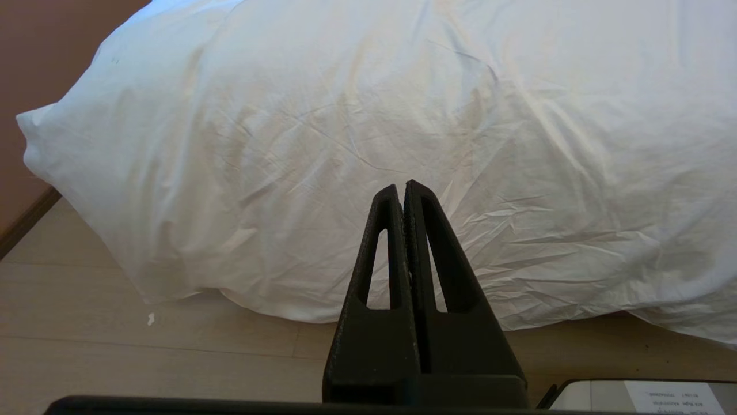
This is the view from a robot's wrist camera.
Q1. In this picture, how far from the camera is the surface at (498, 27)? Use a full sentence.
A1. Seen from the camera, the surface at (498, 27) lies at a depth of 441 mm.

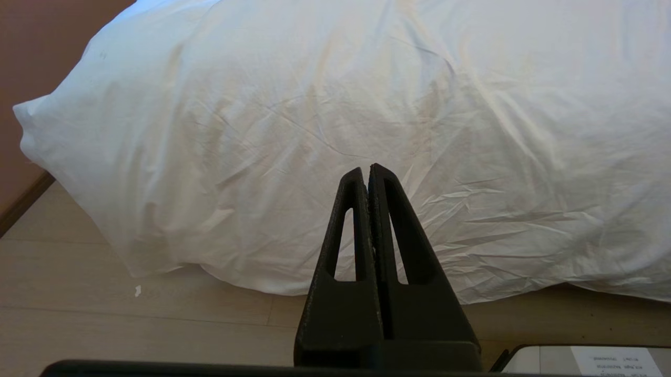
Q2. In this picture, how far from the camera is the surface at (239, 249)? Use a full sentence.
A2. Seen from the camera, the surface at (239, 249) lies at a depth of 554 mm.

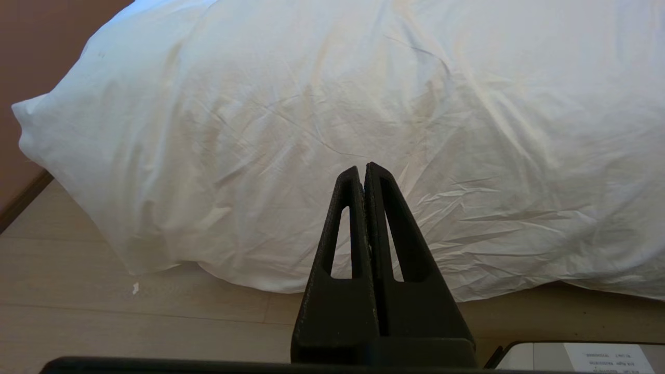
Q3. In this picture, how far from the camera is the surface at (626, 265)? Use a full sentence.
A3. Seen from the camera, the surface at (626, 265) lies at a depth of 448 mm.

